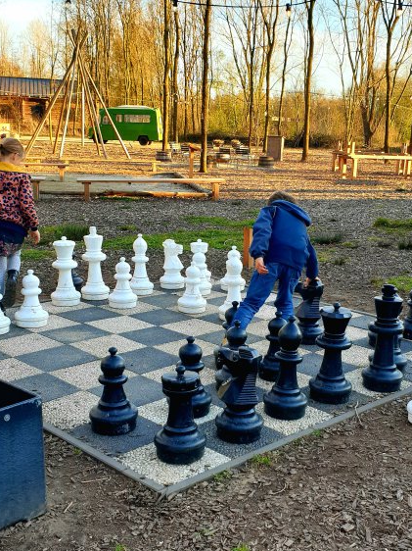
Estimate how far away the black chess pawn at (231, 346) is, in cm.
335.9
